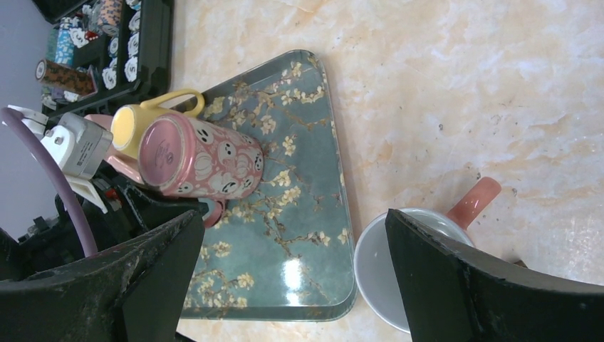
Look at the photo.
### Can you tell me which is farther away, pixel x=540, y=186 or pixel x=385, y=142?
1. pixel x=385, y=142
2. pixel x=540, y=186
1. pixel x=385, y=142

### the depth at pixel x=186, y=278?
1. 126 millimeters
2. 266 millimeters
1. 126 millimeters

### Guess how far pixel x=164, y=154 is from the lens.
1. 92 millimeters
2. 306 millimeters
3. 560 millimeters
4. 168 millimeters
2. 306 millimeters

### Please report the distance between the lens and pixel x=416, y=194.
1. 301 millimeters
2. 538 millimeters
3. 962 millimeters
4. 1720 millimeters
1. 301 millimeters

